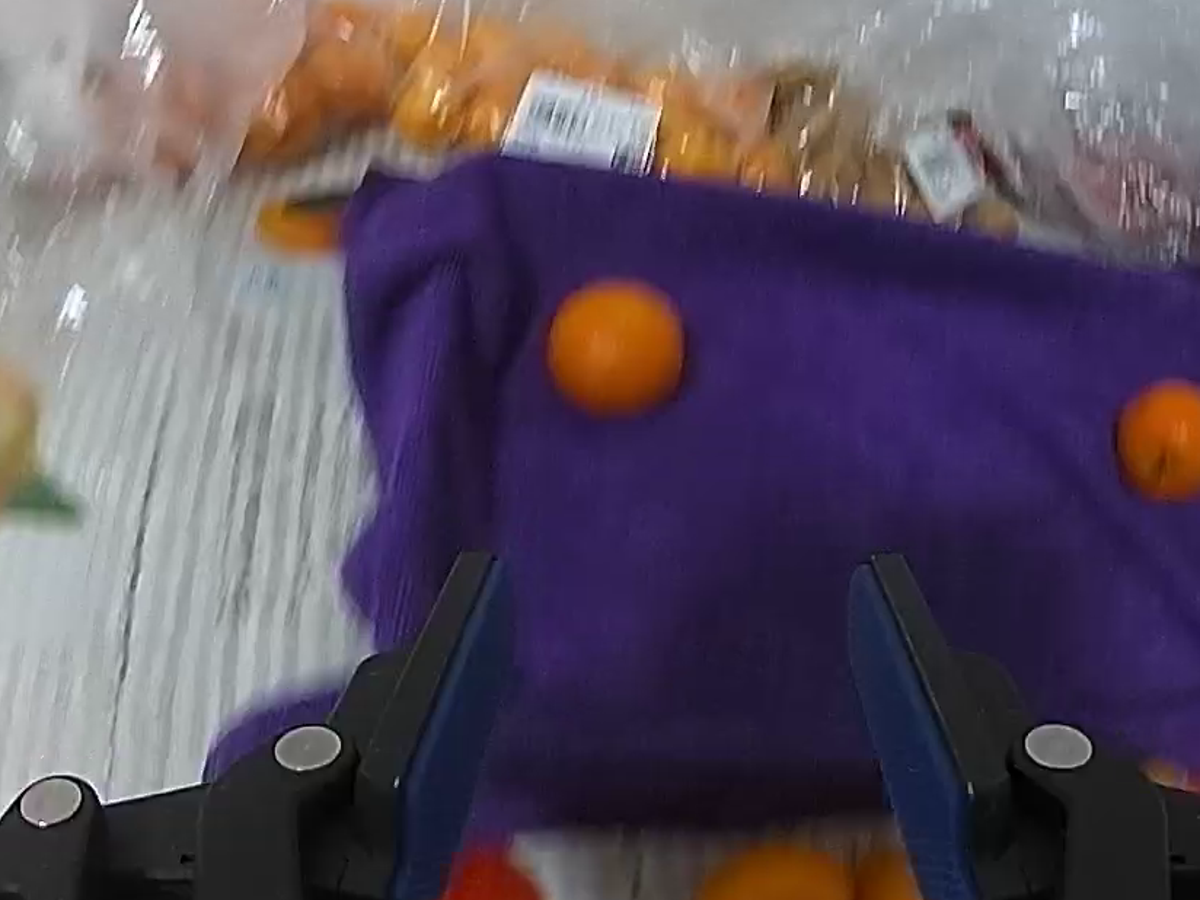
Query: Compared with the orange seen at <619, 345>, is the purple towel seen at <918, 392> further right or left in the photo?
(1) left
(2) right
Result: 2
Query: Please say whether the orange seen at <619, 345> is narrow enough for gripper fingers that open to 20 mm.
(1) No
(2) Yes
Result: 1
